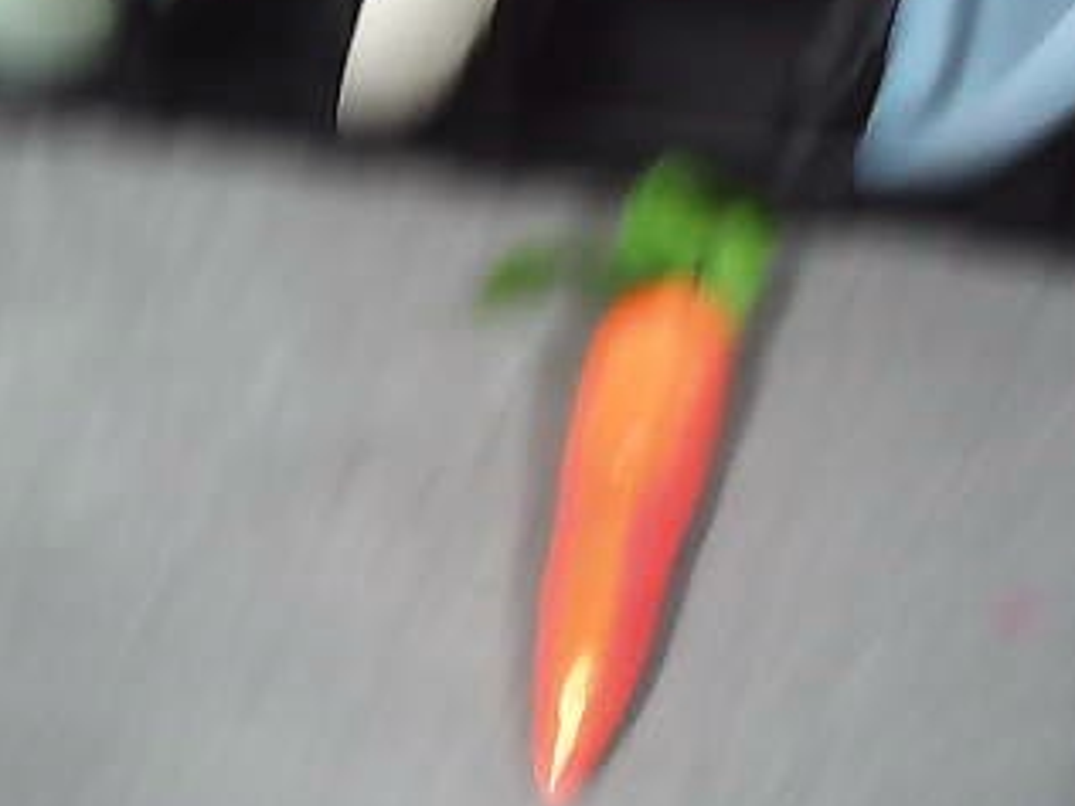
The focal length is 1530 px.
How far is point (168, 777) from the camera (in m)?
0.403
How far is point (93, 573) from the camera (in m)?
0.440
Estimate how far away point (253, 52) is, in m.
0.536
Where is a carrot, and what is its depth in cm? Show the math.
Pixel: (692, 253)
Edges: (562, 471), (696, 507)
Size in pixels = √((696 - 562)² + (507 - 471)²) = 139 px
Real size ≈ 3.7 cm
Depth = focal length · real size / size in pixels = 1530 · 3.7 / 139 = 40.7 cm
